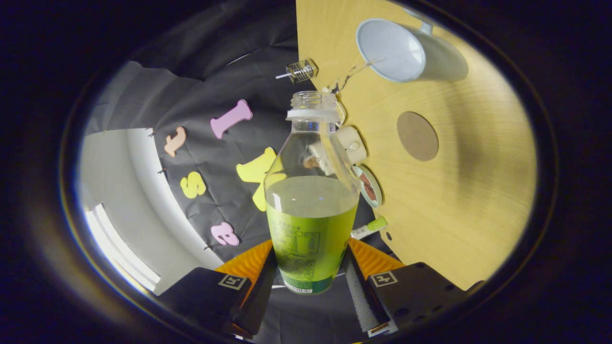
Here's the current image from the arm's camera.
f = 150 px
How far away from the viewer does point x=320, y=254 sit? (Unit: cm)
7.9 centimetres

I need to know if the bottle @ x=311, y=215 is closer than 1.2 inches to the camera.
nope

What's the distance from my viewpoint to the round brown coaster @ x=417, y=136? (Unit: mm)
223 millimetres

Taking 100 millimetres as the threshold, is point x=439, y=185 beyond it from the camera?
yep

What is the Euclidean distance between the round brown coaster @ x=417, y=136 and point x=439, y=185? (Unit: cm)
11.3 centimetres

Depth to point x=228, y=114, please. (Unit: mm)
739 millimetres

